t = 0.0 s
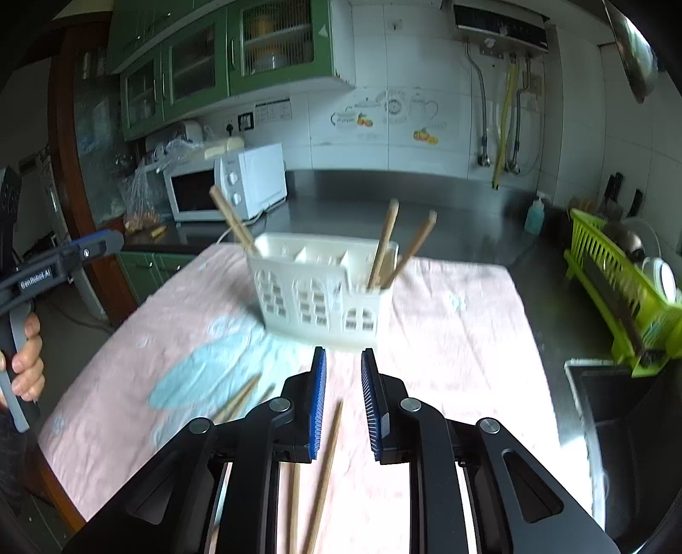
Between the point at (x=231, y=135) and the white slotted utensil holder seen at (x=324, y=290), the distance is 114.8 cm.
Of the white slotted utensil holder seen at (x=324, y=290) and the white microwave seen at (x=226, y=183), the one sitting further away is the white microwave.
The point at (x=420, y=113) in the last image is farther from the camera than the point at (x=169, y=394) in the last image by 50.9 cm.
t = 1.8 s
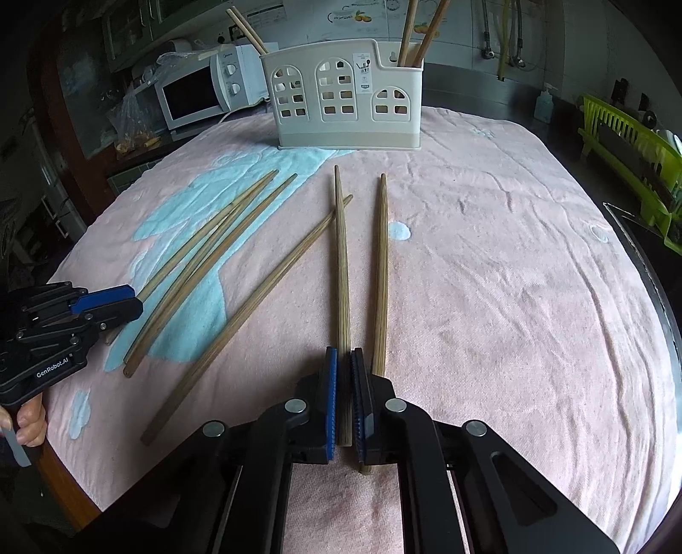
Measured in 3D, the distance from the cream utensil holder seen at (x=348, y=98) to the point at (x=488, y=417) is 32.3 cm.
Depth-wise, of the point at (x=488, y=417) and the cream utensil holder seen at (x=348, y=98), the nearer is the point at (x=488, y=417).
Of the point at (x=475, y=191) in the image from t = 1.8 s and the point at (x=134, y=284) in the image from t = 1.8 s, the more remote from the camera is the point at (x=475, y=191) in the image from t = 1.8 s.
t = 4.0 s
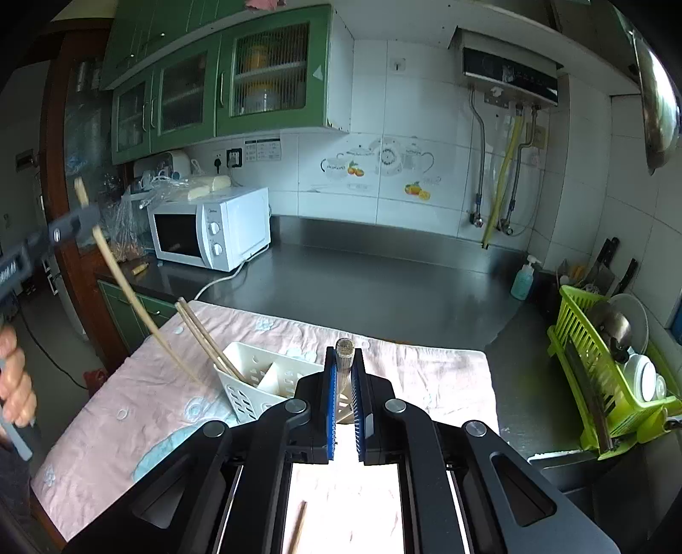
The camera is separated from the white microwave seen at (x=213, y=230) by 76.7 cm.
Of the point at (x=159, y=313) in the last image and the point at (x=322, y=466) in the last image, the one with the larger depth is the point at (x=159, y=313) in the last image.
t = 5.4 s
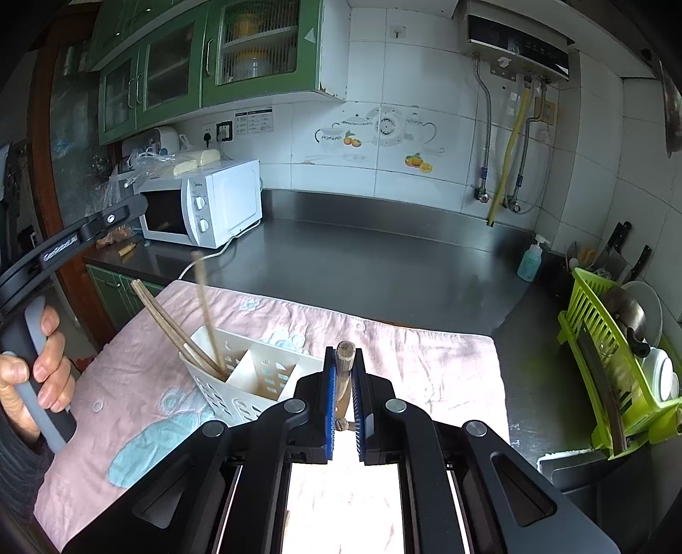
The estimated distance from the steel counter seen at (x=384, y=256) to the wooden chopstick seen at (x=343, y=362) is 71.2 cm.
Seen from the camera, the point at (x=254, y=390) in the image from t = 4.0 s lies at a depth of 28.8 cm.
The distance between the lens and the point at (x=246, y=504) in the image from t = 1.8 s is 4.0 cm.
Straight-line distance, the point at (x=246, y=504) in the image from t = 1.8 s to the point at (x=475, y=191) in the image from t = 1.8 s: 27.0 cm.
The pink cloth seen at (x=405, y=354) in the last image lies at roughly 45.5 cm from the camera.
